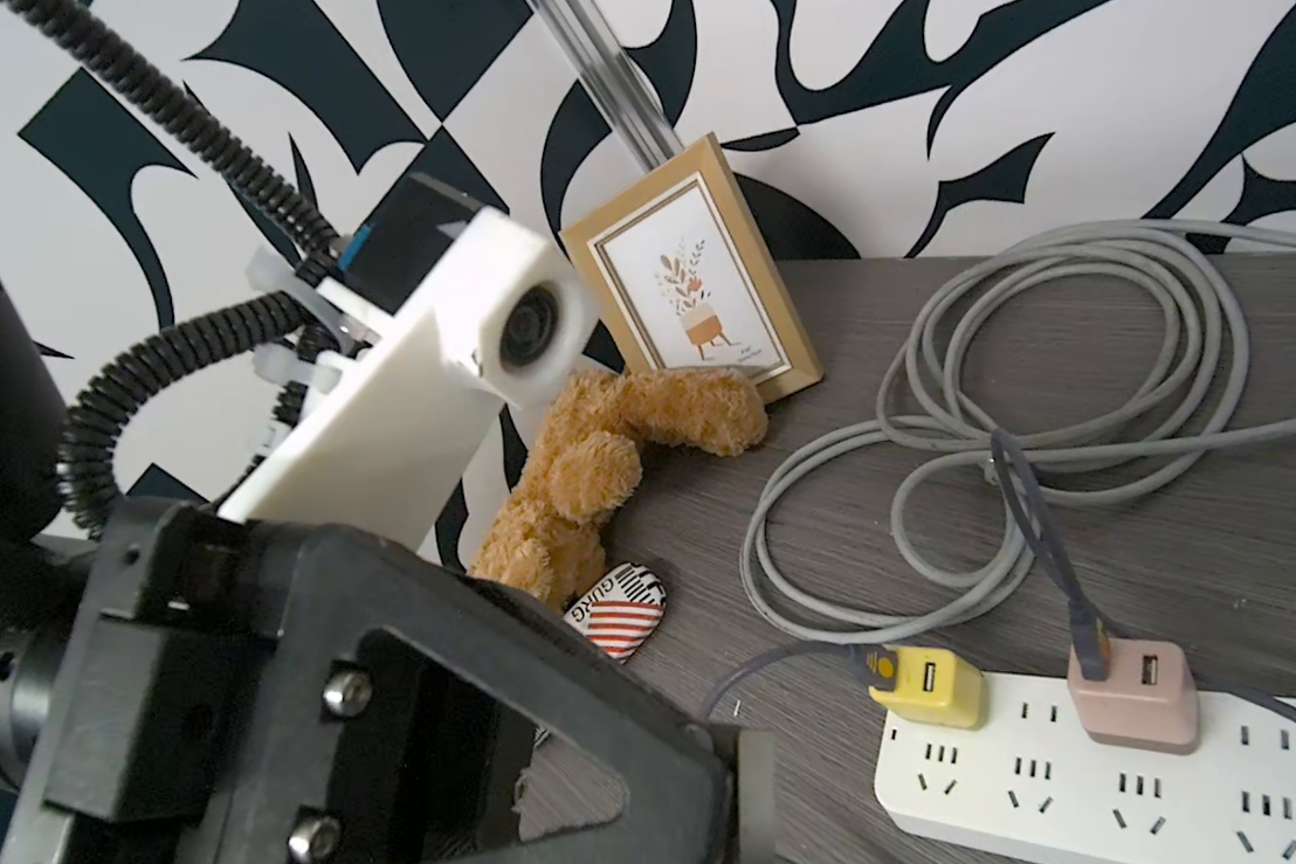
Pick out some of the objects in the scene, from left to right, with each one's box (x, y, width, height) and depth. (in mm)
- brown plush toy: [471, 368, 296, 241], 588 mm
- wooden picture frame: [563, 134, 259, 268], 619 mm
- red striped object: [566, 564, 100, 97], 571 mm
- yellow usb charger: [863, 647, 121, 83], 354 mm
- pink usb charger: [1067, 636, 132, 118], 301 mm

